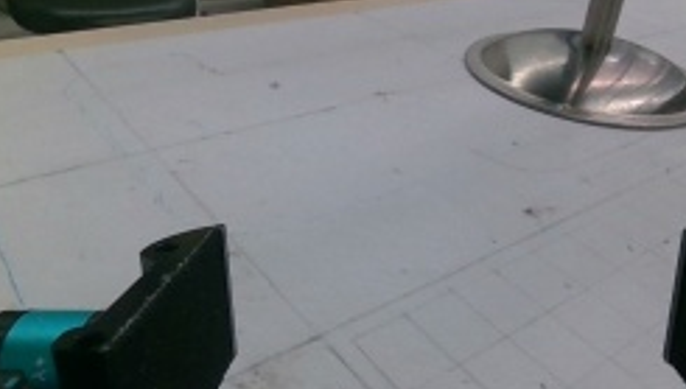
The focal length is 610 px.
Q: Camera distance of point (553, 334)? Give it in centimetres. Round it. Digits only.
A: 18
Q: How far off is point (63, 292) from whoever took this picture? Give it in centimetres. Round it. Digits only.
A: 18
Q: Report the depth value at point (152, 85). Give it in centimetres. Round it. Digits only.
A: 31
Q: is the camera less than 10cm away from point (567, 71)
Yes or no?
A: No.
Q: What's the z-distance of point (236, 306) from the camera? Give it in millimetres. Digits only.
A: 181
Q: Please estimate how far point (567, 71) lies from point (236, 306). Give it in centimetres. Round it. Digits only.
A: 25
